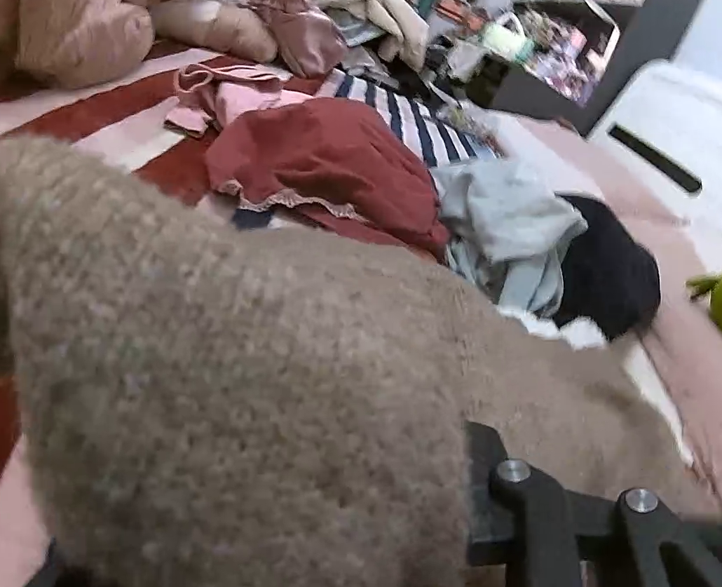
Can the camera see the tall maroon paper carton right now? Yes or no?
no

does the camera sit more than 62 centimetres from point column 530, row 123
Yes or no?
yes

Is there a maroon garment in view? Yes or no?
yes

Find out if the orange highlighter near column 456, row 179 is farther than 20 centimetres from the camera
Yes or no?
No orange highlighter in view, so I can't say.

